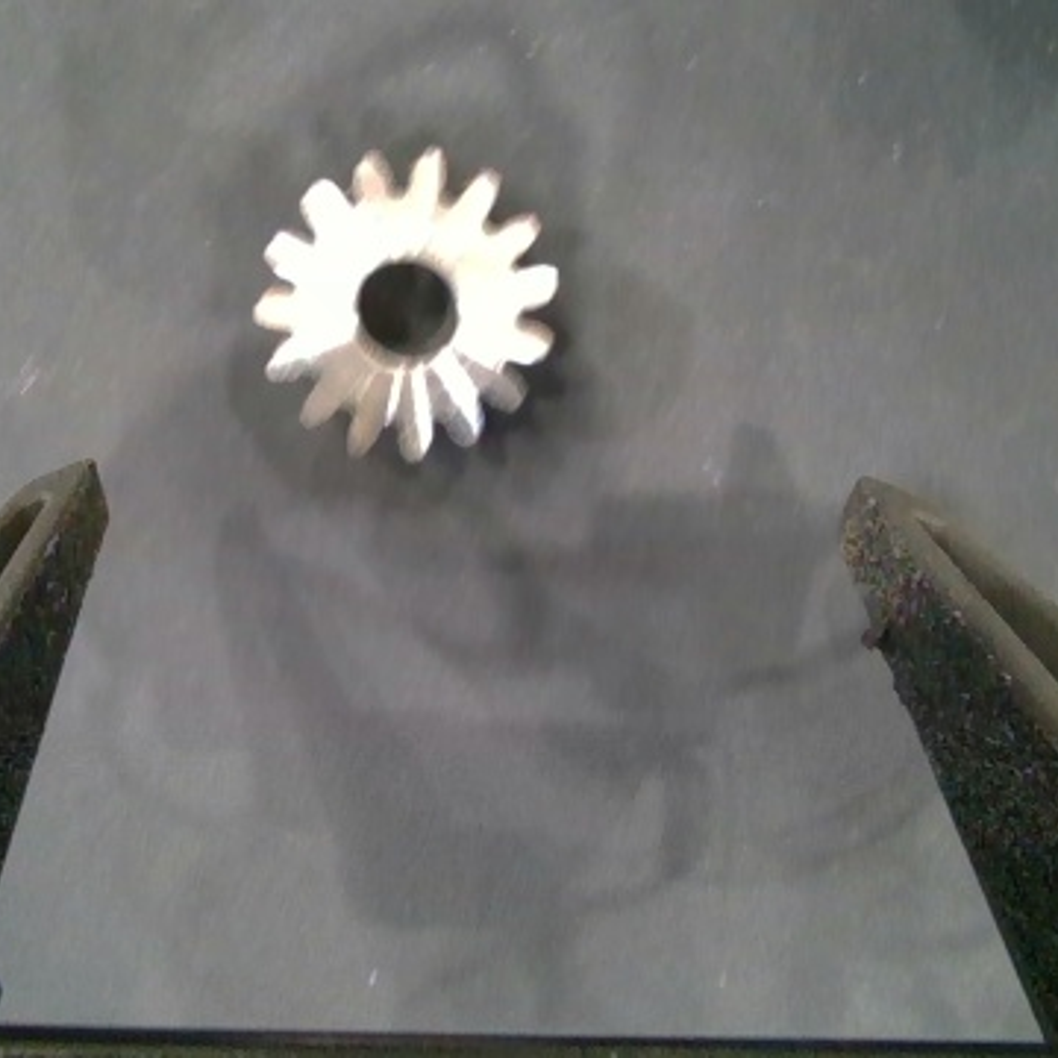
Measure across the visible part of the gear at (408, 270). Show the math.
Physical size ≈ 3.8 cm
Endpoints: (394, 425), (419, 159)
Size in the image = √((419 − 394)² + (425 − 159)²) = 267 px
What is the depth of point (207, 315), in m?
0.161
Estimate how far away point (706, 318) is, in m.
0.165
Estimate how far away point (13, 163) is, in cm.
15.1
